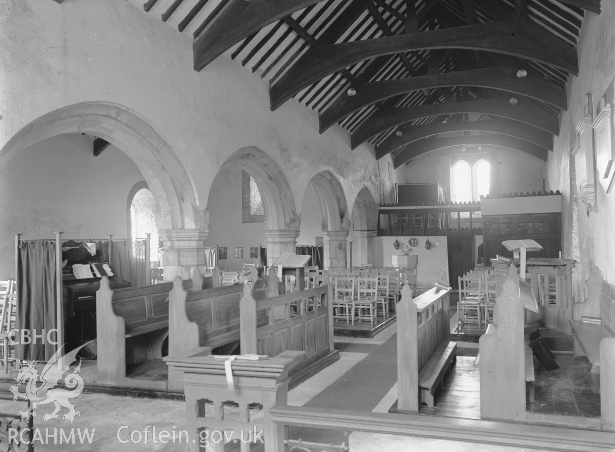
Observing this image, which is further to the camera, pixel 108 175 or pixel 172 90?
pixel 108 175

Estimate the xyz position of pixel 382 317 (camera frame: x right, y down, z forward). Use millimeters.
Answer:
(1376, 1665, 9445)

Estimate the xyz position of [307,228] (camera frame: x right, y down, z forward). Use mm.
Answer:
(17, 101, 18188)

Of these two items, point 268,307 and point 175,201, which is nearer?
point 268,307

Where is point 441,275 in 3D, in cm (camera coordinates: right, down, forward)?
(160, 58, 616)

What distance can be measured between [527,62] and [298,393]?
848 centimetres

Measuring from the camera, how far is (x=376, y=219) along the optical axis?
16641mm

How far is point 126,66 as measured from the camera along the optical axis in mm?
6660

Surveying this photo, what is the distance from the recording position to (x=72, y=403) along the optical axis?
489 centimetres

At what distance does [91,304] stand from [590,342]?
5882 millimetres

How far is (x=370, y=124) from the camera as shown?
14.5 m

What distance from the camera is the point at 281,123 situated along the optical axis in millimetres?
10688

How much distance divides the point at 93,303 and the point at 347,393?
384cm

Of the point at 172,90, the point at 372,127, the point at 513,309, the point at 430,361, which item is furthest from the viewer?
the point at 372,127

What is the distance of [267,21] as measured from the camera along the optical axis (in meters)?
7.13

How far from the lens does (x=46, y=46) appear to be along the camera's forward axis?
5602 millimetres

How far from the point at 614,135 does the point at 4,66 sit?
5964mm

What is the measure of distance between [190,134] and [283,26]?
9.11ft

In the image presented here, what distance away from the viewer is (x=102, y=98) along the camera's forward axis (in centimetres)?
624

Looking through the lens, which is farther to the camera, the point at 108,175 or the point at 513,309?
the point at 108,175

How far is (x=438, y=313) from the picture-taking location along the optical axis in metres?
5.56

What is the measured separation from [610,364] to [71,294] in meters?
6.14

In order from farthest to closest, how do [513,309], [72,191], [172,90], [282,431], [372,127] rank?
[372,127]
[72,191]
[172,90]
[513,309]
[282,431]
